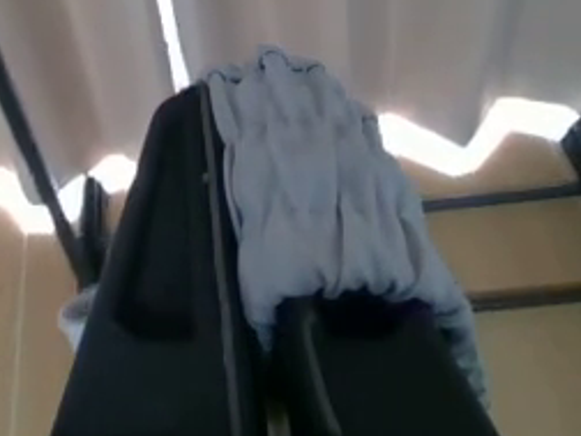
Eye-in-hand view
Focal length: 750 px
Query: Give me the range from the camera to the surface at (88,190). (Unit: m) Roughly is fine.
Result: roughly 1.16m
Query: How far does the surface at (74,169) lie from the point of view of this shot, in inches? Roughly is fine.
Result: roughly 45in
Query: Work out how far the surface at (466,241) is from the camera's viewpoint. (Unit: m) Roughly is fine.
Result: roughly 1.12m
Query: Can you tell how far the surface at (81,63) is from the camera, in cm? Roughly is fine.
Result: roughly 101cm
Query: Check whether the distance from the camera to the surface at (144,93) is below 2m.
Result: yes
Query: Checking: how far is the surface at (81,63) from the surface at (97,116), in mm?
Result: roughly 107mm
